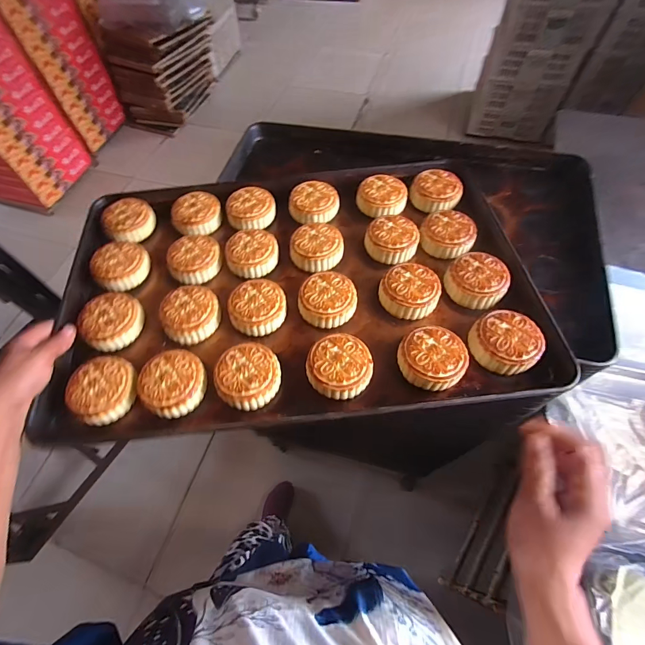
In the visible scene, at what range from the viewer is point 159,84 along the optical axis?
7.118ft

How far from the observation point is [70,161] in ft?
6.955

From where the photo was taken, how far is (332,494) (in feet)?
4.259

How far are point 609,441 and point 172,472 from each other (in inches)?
51.77

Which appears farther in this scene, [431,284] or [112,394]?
[431,284]

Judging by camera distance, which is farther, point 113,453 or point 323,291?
point 113,453

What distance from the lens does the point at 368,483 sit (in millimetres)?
1287

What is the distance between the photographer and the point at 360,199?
555 mm

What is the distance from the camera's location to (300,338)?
0.449 metres

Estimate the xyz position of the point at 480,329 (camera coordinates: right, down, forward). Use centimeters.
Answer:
(18.1, 0.9, 41.9)

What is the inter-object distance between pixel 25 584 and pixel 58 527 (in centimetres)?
16.3

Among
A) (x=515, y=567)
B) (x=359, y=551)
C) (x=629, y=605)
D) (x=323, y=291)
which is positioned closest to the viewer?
(x=515, y=567)

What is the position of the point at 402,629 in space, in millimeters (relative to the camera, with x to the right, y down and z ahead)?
(64, 250, 284)

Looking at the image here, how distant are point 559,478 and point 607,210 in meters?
1.052

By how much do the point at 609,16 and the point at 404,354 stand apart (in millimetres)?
2431

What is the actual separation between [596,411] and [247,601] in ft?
2.454

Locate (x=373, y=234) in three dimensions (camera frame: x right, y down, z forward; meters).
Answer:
(0.069, -0.122, 0.500)

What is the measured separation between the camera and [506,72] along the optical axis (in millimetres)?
2031

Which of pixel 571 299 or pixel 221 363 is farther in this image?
pixel 571 299

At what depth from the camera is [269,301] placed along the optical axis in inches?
17.31

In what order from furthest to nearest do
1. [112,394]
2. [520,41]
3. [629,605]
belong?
1. [520,41]
2. [629,605]
3. [112,394]

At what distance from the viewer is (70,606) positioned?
1.053 metres

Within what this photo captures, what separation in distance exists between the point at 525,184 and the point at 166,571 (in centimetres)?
152.7
